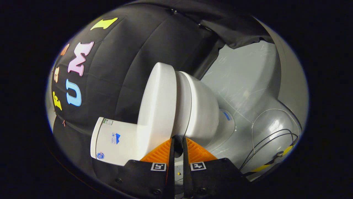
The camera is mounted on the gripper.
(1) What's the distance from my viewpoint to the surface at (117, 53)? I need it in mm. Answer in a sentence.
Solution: From the viewpoint of this photo, the surface at (117, 53) is 448 mm away.
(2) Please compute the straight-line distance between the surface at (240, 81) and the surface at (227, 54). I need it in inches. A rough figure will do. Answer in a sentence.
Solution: distance from the surface at (240, 81) to the surface at (227, 54) is roughly 15 in
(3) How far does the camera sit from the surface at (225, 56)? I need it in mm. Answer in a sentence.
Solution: The surface at (225, 56) appears at a camera distance of 635 mm.
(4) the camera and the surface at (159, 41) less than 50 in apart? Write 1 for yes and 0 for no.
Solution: 1
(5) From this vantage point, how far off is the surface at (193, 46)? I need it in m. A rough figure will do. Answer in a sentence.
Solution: The range from the camera to the surface at (193, 46) is 0.61 m.
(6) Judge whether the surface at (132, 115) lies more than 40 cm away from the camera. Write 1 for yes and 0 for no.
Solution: 1
